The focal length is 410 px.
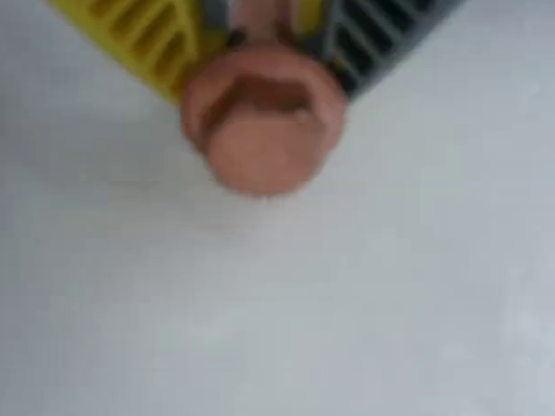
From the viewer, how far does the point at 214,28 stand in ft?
0.281

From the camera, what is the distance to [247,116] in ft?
0.230

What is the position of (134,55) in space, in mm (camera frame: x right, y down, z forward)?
(-28, -30, 81)

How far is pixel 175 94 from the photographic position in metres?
0.089

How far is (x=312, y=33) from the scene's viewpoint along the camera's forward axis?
0.087 metres

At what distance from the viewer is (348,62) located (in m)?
0.084

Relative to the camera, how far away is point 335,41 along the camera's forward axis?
0.083 meters

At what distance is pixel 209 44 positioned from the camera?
8.7 cm

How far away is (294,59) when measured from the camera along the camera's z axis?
7.5 centimetres
